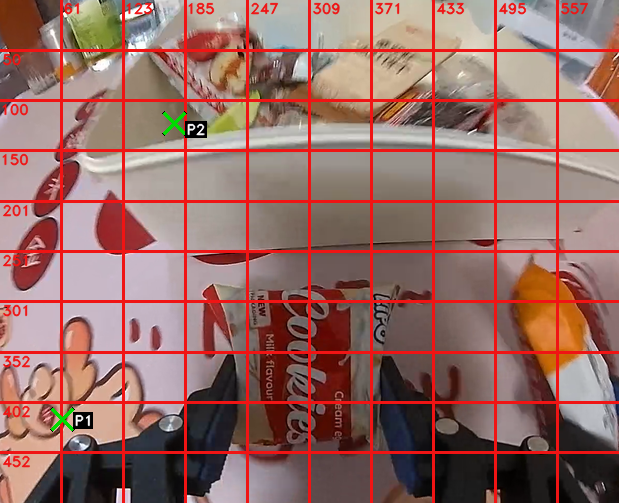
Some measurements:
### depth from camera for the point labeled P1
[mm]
123

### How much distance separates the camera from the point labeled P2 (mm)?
194

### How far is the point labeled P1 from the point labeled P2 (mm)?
202

